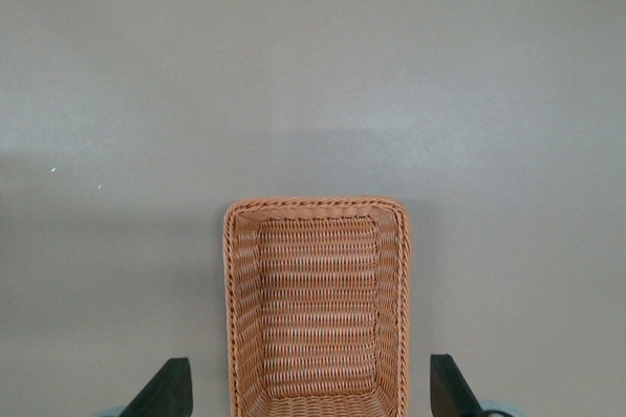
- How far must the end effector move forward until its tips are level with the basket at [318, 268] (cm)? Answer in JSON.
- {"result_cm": 41.9}
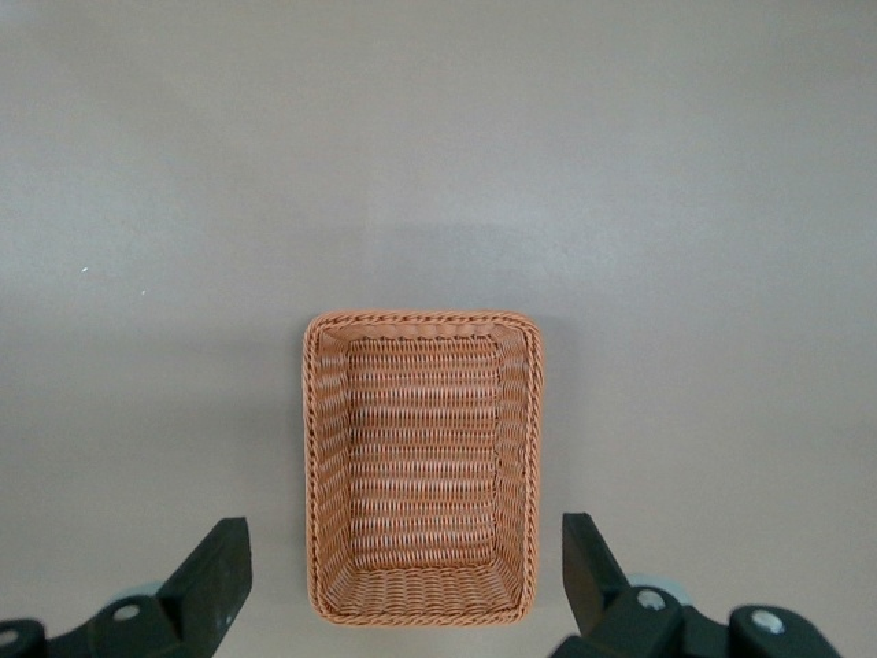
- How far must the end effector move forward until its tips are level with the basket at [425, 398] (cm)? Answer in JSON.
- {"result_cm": 42.8}
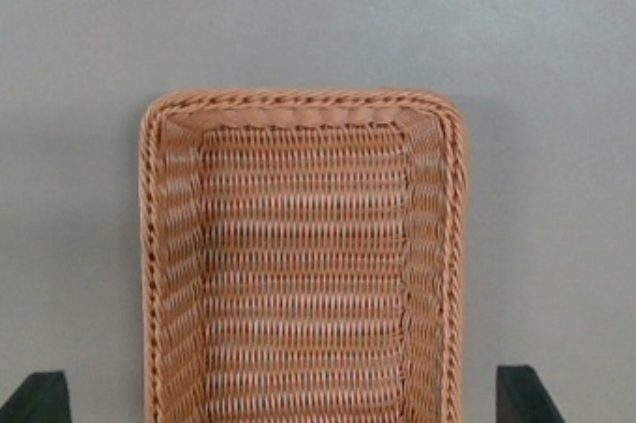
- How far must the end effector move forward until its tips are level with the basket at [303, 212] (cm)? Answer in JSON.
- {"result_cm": 42.9}
